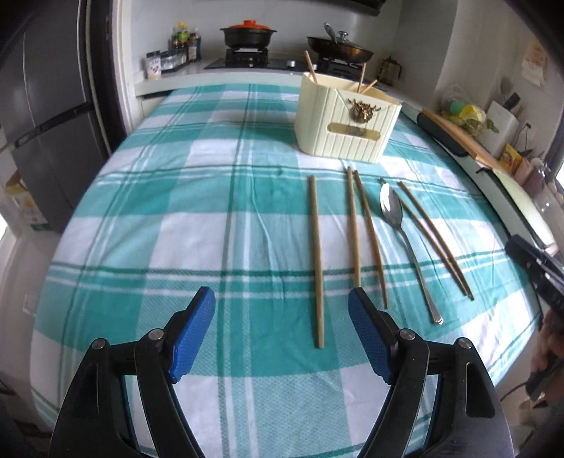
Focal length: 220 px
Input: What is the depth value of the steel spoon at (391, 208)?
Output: 27.3 cm, roughly.
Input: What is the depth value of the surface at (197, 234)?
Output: 22.8 cm, roughly.
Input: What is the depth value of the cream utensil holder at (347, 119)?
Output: 29.9 cm, roughly.
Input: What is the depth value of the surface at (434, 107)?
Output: 72.8 cm, roughly.
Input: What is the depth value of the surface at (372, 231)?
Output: 25.3 cm, roughly.
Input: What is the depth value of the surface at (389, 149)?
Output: 42.8 cm, roughly.
